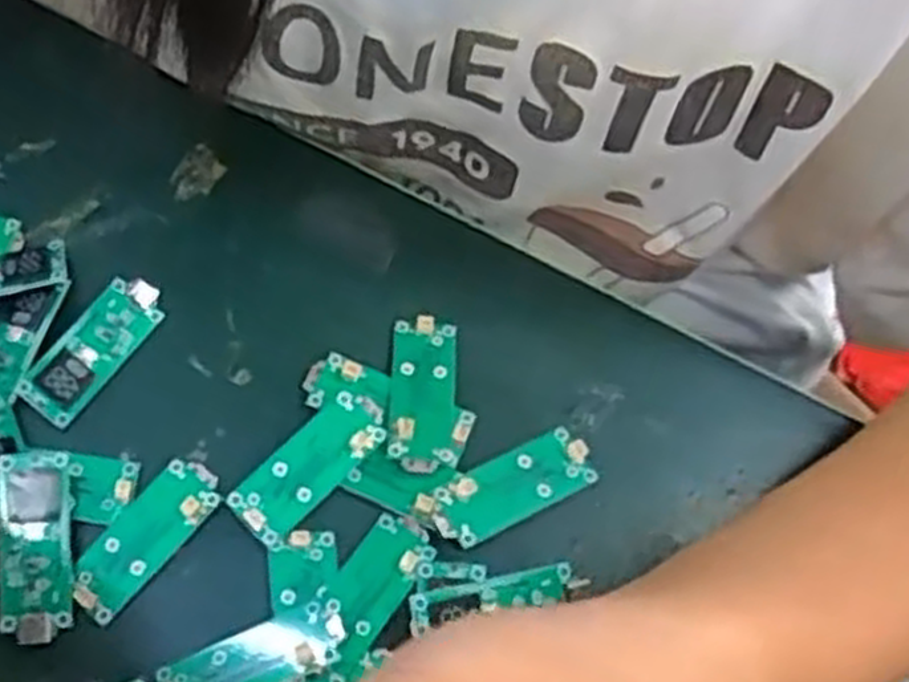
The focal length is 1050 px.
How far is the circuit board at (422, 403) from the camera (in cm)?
31.8
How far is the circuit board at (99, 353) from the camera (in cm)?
32.4
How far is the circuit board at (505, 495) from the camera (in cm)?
30.5
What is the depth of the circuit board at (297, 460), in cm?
30.7
